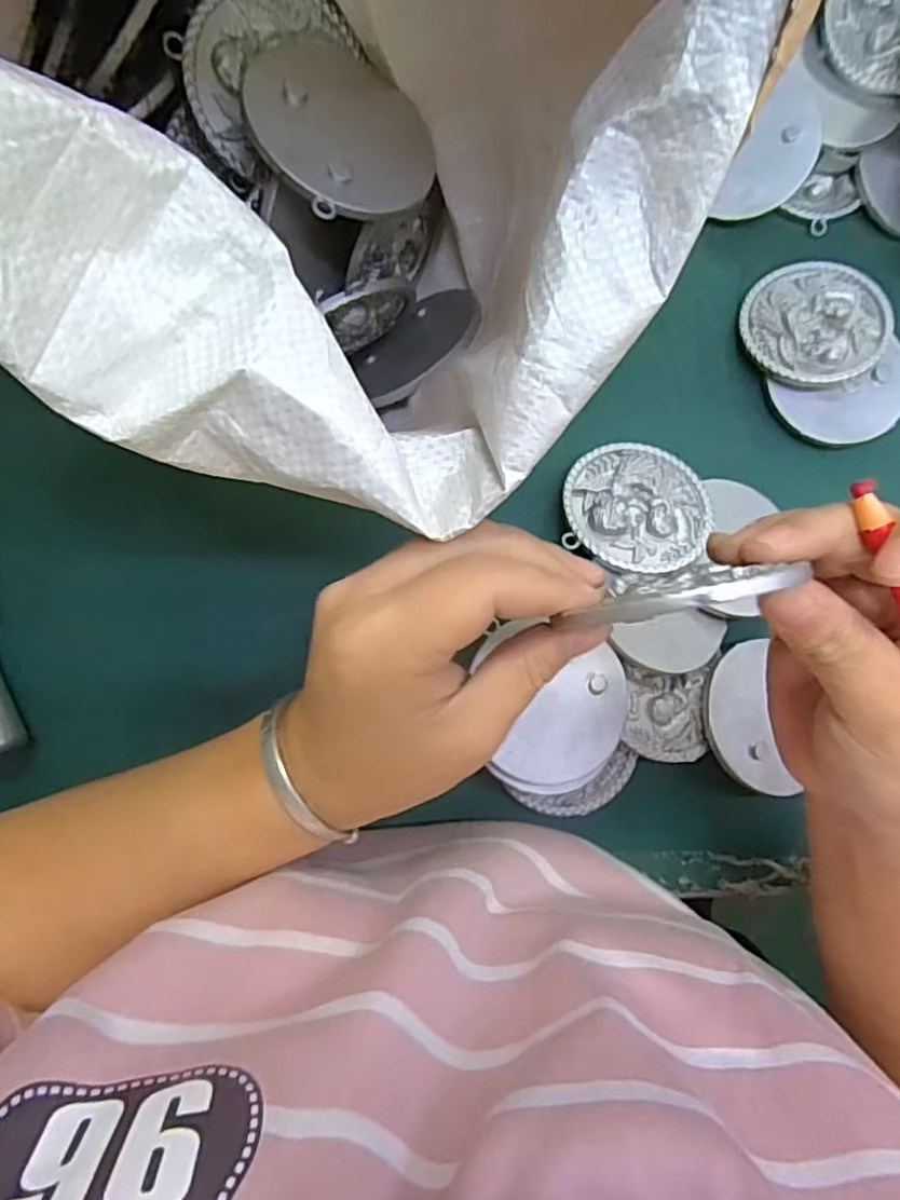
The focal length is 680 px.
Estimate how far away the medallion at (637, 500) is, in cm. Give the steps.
Edge pixels: (562, 508), (711, 508)
True span ~ 7.4 cm
Span in pixels = 711 - 562 = 149 px
Distance = focal length * true span / span in pixels = 680 * 7.4 / 149 = 33.8 cm
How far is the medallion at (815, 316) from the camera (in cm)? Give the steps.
Edge pixels: (737, 324), (895, 324)
True span ~ 8.4 cm
Span in pixels = 895 - 737 = 158 px
Distance = focal length * true span / span in pixels = 680 * 8.4 / 158 = 36.2 cm
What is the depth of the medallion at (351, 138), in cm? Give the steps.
Edge pixels: (258, 52), (417, 206)
True span ~ 8.5 cm
Span in pixels = sqrt((417 - 258)**2 + (206 - 52)**2) = 221 px
Distance = focal length * true span / span in pixels = 680 * 8.5 / 221 = 26.2 cm
